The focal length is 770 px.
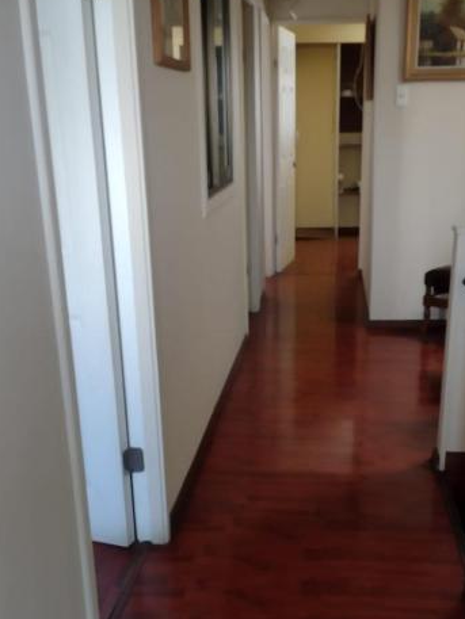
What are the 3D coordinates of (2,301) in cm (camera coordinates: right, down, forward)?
(-39, -1, 132)

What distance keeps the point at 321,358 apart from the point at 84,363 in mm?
2385

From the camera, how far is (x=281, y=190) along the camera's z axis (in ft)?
21.6

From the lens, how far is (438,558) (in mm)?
2411

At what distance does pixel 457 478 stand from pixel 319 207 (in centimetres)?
640

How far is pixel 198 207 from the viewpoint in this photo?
3168 mm

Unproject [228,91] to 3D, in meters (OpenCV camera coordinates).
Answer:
(-0.02, -1.08, 4.01)

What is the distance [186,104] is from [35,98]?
5.00 feet

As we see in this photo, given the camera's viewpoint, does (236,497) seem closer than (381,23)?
Yes

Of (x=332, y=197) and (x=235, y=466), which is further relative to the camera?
(x=332, y=197)

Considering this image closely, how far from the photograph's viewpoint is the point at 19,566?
1.37 metres

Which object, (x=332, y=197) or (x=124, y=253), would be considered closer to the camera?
(x=124, y=253)

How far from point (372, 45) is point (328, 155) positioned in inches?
136

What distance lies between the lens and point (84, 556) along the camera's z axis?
169 centimetres

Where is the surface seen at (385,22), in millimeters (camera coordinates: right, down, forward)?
(915, -1697, 4769)

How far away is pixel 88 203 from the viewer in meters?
2.27

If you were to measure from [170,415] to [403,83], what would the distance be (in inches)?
121

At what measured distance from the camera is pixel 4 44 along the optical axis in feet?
4.49

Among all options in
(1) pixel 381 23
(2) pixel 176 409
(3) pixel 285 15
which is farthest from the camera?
(3) pixel 285 15

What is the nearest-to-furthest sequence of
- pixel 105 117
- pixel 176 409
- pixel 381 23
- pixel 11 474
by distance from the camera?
pixel 11 474 → pixel 105 117 → pixel 176 409 → pixel 381 23

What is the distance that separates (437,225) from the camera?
16.4ft

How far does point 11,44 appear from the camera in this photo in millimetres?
1395

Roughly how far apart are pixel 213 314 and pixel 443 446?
3.99 feet
